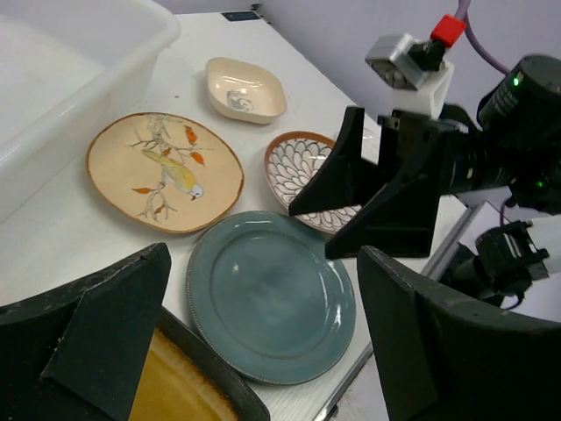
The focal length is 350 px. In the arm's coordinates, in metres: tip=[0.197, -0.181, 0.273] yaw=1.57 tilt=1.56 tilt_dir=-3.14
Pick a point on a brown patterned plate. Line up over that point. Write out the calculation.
Brown patterned plate: pixel (159, 166)
Going straight down, the gripper lands at: (169, 381)
Offset right in the image ≈ -0.067 m
Offset up in the image ≈ 0.264 m
Image right, in the arm's axes = (cos(yaw), sin(yaw)) = (cos(1.57), sin(1.57)) = (0.001, 1.000)
Image up, in the arm's axes = (-sin(yaw), cos(yaw)) = (-1.000, 0.001)
Move = offset right × image right + offset up × image up = -0.067 × (0.001, 1.000) + 0.264 × (-1.000, 0.001) = (-0.264, -0.067) m
Goal = tip + move = (0.197, -0.181) + (-0.264, -0.067) = (-0.067, -0.248) m
Distance to move = √((-0.264)² + (-0.067)²) = 0.272 m
Lined up already (within 0.02 m)? 0.272 ≥ 0.02, so no
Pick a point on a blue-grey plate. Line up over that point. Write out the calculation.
Blue-grey plate: pixel (273, 306)
Going straight down, the gripper lands at: (169, 381)
Offset right in the image ≈ 0.107 m
Offset up in the image ≈ 0.096 m
Image right, in the arm's axes = (cos(yaw), sin(yaw)) = (cos(1.57), sin(1.57)) = (0.001, 1.000)
Image up, in the arm's axes = (-sin(yaw), cos(yaw)) = (-1.000, 0.001)
Move = offset right × image right + offset up × image up = 0.107 × (0.001, 1.000) + 0.096 × (-1.000, 0.001) = (-0.096, 0.107) m
Goal = tip + move = (0.197, -0.181) + (-0.096, 0.107) = (0.101, -0.074) m
Distance to move = √((-0.096)² + 0.107²) = 0.144 m
Lined up already (within 0.02 m)? 0.144 ≥ 0.02, so no
